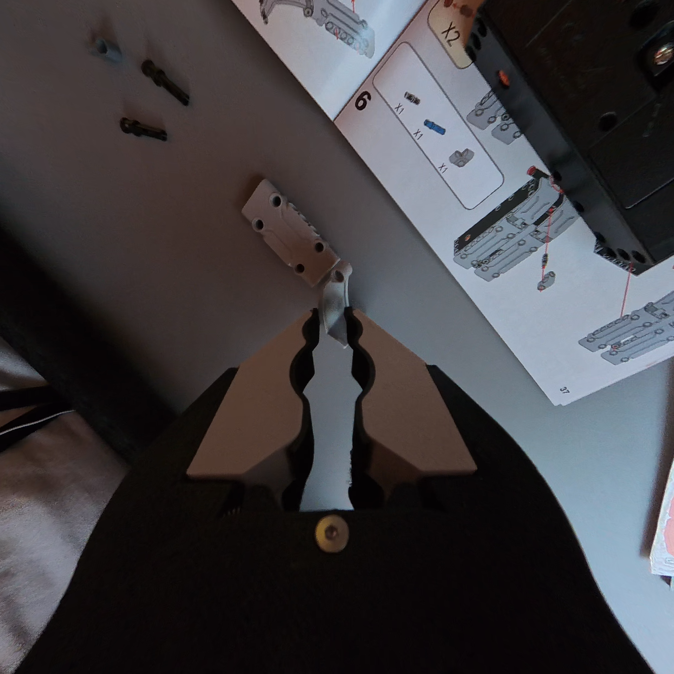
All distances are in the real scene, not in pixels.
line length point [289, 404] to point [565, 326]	0.138 m
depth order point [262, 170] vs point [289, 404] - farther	Point [262, 170]
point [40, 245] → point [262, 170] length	0.193 m
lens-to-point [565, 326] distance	0.137 m
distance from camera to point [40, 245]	0.212 m
